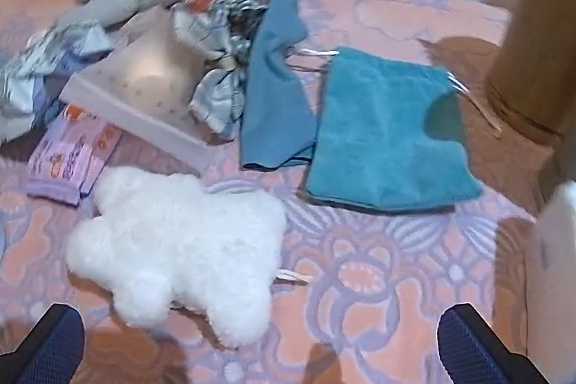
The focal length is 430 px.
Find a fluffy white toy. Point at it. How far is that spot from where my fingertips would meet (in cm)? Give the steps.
Where the fingertips would meet: pixel (260, 302), depth ≈ 12.9 cm
Fluffy white toy: pixel (178, 246), depth ≈ 15.5 cm
Forward = object depth − fingertip depth = 15.5 − 12.9 = 2.6 cm
Right of the fingertips ≈ -3.0 cm
Down from the fingertips ≈ -1.4 cm
Straight-line distance = √(forward² + right² + down²) = √(2.6² + (-3.0)² + (-1.4)²) = 4.2 cm
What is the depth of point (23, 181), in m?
0.214
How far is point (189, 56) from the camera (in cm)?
22.2
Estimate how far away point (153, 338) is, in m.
0.163
